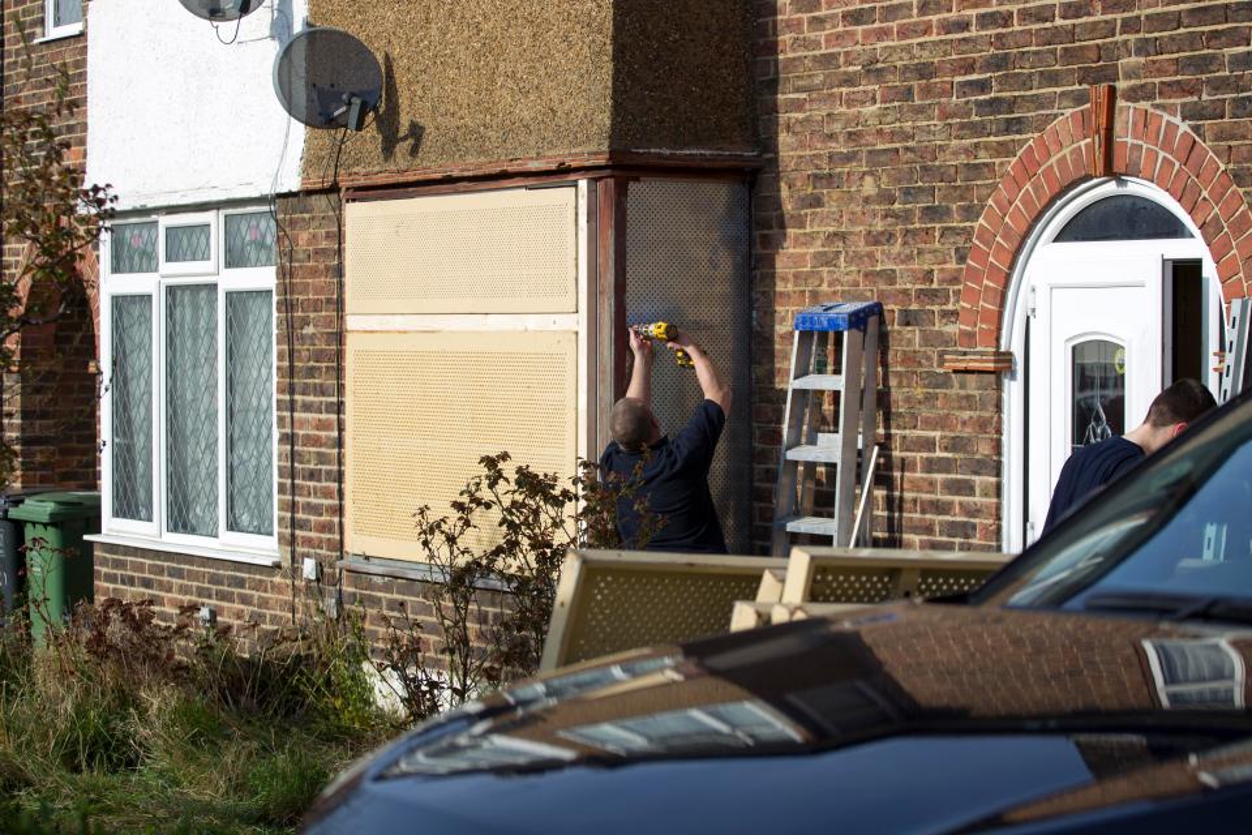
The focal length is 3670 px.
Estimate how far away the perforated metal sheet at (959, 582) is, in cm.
967.2
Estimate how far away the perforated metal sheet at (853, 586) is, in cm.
939.8
